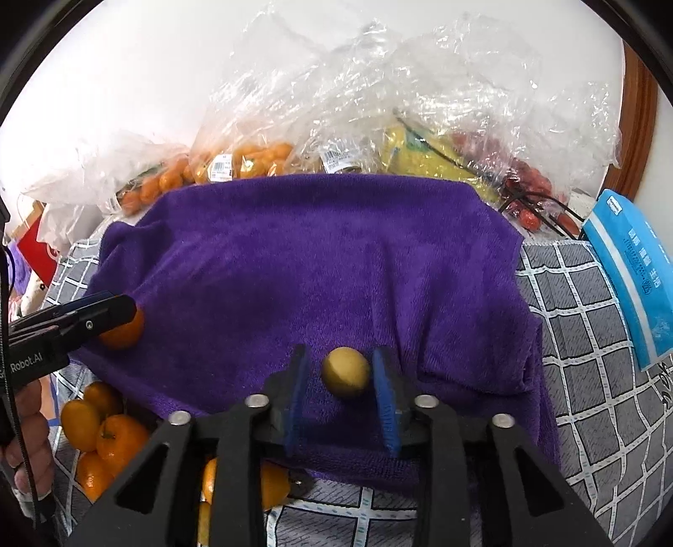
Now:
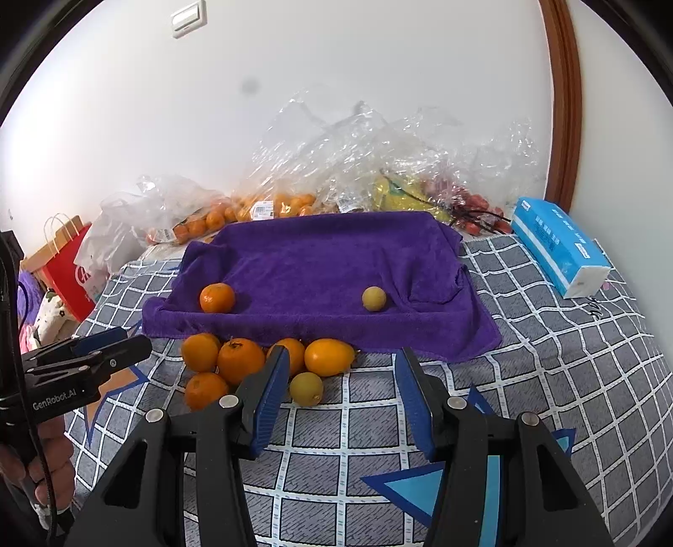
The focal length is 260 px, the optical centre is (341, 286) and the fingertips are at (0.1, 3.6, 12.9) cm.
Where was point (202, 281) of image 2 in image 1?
[117, 282]
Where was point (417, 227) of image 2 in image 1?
[449, 208]
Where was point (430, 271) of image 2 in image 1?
[466, 304]
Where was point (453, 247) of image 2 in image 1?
[510, 261]
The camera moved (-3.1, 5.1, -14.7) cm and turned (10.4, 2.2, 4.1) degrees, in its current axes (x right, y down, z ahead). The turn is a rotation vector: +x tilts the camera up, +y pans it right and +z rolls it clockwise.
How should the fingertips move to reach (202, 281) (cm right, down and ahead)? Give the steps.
Same point in image 1: (117, 282)
Lens distortion: too large to triangulate
Estimated depth ≈ 31.4 cm
Right of the camera ≈ -18.8 cm
Down from the camera ≈ -0.8 cm
Offset = (right, down, depth) - fingertips = (-18.8, -0.8, 31.4) - (0.1, 3.6, 12.9) = (-18.9, -4.4, 18.5) cm
Between the fingers? no
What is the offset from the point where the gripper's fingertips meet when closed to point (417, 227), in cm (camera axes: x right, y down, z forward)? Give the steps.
Same point in image 1: (449, 208)
Lens distortion: small
With the camera's turn undone = (449, 208) rotated by (-10.4, -2.2, -4.1) degrees = (430, 251)
Disparity in y = 251 - 227 = 24 px
Pixels from centre = 251 - 286 = -35 px
Depth = (focal length * move down - pixels from centre * move ahead) / disparity = (260 * 5.1 - (-35) * (-14.7)) / 24 = (1326 - 514.5) / 24 = 811.5 / 24 = 33.8 cm
Right of the camera ≈ 10.4 cm
Down from the camera ≈ -8.2 cm
Offset = (right, down, depth) - fingertips = (10.4, -8.2, 33.8) - (0.1, 3.6, 12.9) = (10.3, -11.8, 20.9) cm
Between the fingers? no
